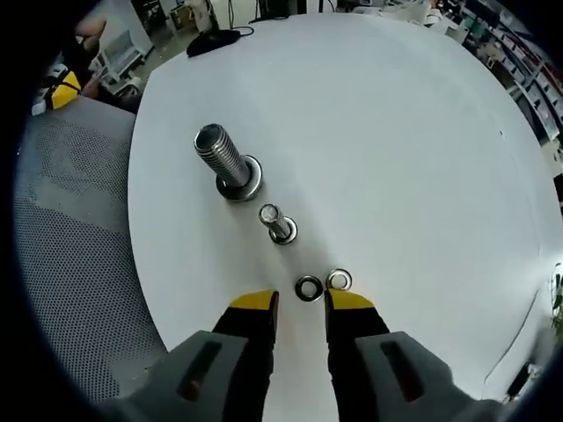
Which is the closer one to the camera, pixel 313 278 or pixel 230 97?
pixel 313 278

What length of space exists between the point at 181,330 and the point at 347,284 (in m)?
0.151

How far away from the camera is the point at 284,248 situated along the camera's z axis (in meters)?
0.135

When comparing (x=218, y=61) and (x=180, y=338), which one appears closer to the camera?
(x=180, y=338)

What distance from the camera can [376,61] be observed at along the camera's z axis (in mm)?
194

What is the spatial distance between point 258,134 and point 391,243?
0.151 metres

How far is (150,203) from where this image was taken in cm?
15.3

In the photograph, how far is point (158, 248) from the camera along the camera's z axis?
0.461ft

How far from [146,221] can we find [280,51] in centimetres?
29.4

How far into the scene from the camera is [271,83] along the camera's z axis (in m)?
0.184

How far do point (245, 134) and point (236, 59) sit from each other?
6.98 inches

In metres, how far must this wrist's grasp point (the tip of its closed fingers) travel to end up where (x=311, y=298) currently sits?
0.010

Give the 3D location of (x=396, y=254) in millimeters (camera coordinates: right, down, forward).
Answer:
(82, 35, 129)

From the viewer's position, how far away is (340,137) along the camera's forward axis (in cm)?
15.7

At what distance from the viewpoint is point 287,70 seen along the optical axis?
190 mm

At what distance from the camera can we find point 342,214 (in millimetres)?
139

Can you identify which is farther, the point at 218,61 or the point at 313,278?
the point at 218,61

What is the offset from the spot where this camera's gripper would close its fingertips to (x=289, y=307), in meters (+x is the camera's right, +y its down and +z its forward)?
(-0.013, 0.016, -0.004)

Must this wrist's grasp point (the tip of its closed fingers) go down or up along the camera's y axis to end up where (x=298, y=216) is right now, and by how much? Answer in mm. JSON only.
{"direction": "up", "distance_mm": 51}

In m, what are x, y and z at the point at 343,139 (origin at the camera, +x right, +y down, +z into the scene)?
(0.046, -0.065, 0.156)

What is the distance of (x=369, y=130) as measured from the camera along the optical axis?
0.518ft

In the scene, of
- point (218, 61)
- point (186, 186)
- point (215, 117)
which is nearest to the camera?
point (186, 186)

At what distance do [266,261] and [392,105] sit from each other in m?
0.211

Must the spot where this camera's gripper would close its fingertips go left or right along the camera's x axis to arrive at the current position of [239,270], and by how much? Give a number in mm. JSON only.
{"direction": "left", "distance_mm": 52}

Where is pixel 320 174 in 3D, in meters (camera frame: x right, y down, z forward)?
(0.023, -0.029, 0.149)

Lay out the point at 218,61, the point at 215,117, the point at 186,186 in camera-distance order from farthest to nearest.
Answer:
the point at 218,61
the point at 215,117
the point at 186,186

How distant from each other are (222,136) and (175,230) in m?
0.108
